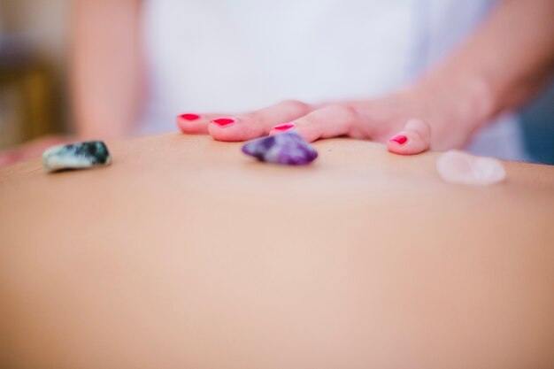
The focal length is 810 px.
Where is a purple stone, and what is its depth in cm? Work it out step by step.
Location: (281, 149)
Opposite edges: (242, 147), (317, 151)
Span in the image = sqrt((317 - 242)^2 + (151 - 147)^2) = 75 px
Actual span: about 3.0 cm
Distance = focal length * actual span / span in the image = 810 * 3.0 / 75 = 32.4 cm
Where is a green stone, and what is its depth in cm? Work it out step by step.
Location: (76, 156)
Opposite edges: (42, 160), (109, 152)
Span in the image = sqrt((109 - 42)^2 + (160 - 152)^2) = 67 px
Actual span: about 2.7 cm
Distance = focal length * actual span / span in the image = 810 * 2.7 / 67 = 32.6 cm
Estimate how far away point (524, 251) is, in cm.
27.0
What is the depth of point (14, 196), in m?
0.304
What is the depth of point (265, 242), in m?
0.274
